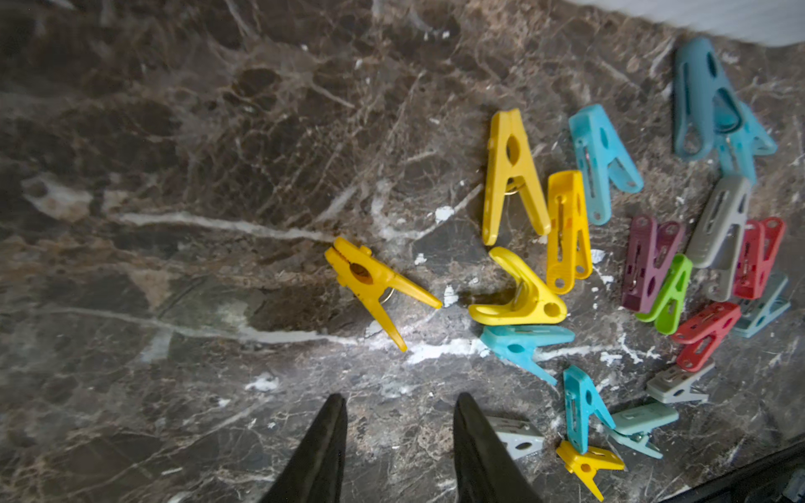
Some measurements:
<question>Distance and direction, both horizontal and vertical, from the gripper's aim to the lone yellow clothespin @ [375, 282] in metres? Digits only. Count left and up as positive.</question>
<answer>[0.010, 0.025]</answer>
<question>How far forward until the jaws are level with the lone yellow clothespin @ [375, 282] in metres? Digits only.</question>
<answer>0.035</answer>
